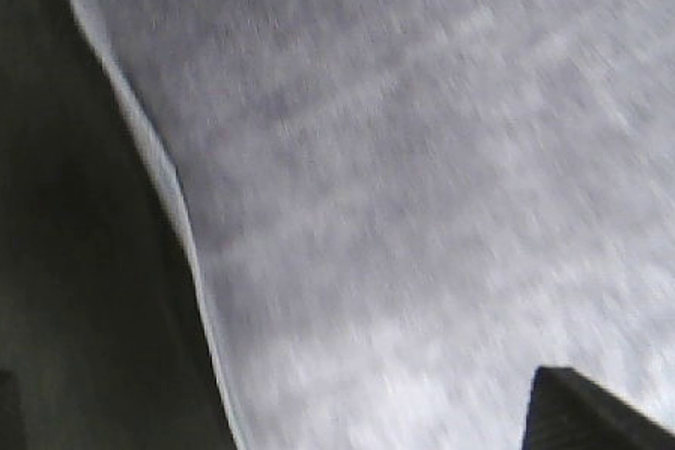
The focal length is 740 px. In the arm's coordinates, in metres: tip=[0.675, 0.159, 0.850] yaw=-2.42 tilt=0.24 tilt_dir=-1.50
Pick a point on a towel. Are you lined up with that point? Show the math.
Towel: pixel (444, 200)
Going straight down, the gripper lands at: (213, 265)
Gap right in the image ≈ 0.074 m
Gap up in the image ≈ 0.021 m
Image right, in the arm's axes = (cos(yaw), sin(yaw)) = (cos(-2.42), sin(-2.42)) = (-0.751, -0.661)
Image up, in the arm's axes = (-sin(yaw), cos(yaw)) = (0.661, -0.751)
Move = gap right × image right + gap up × image up = 0.074 × (-0.751, -0.661) + 0.021 × (0.661, -0.751) = (-0.042, -0.065) m
Target = tip + move = (0.675, 0.159) + (-0.042, -0.065) = (0.633, 0.094) m
Length of the move = √((-0.042)² + (-0.065)²) = 0.077 m
Lined up (within 0.02 m)? 0.077 ≥ 0.02, so no
